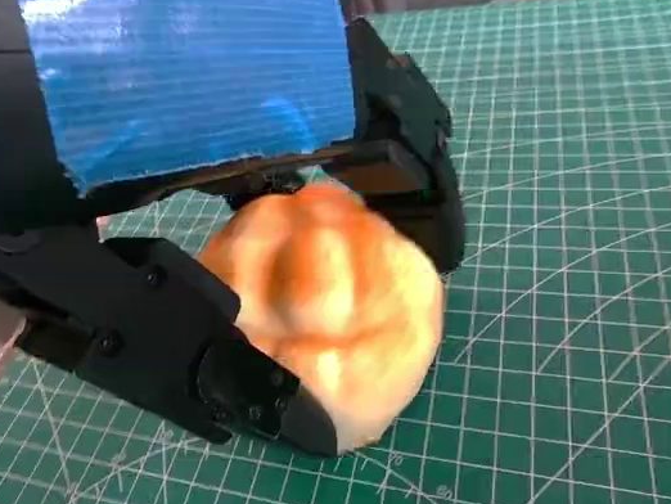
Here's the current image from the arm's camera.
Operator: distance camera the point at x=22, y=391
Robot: 19.2 cm
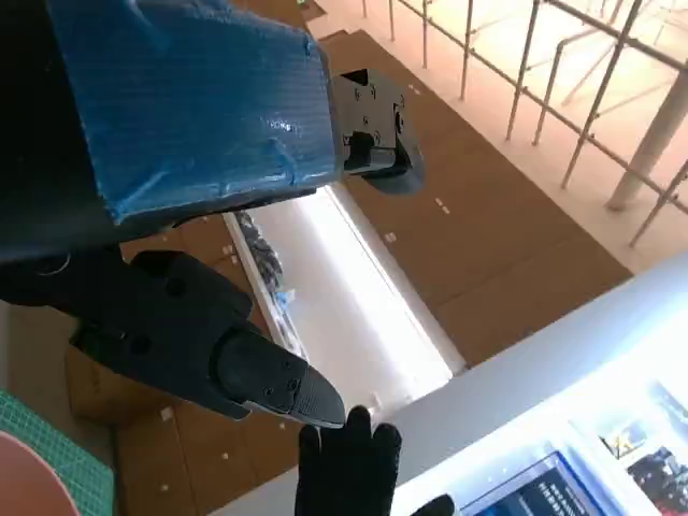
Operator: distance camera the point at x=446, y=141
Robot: 222.2 cm
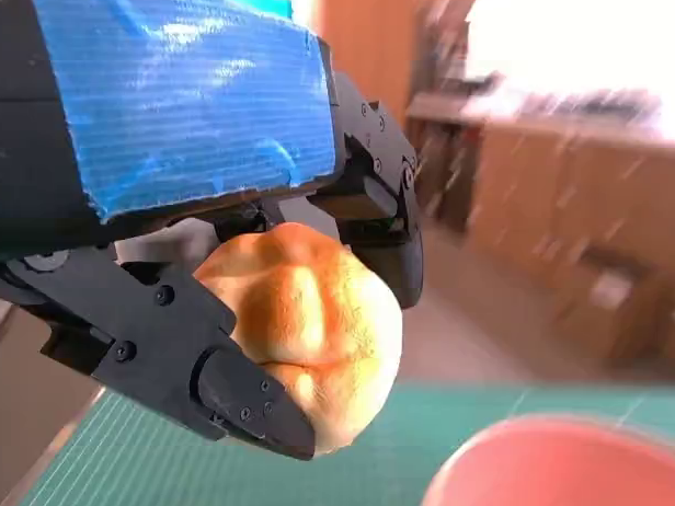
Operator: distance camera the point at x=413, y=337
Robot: 180.5 cm
